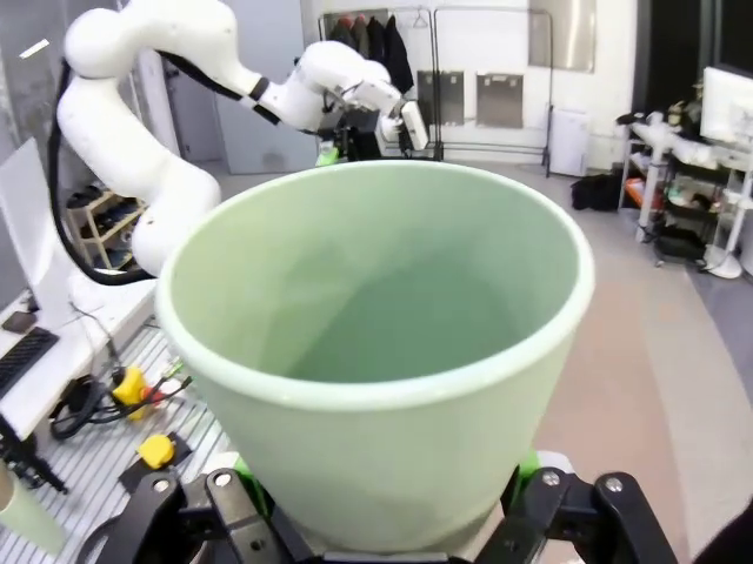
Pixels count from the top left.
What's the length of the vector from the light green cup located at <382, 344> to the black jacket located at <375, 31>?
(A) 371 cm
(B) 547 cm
(A) 371 cm

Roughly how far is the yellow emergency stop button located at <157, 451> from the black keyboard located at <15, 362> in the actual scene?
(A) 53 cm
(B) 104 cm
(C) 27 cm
(A) 53 cm

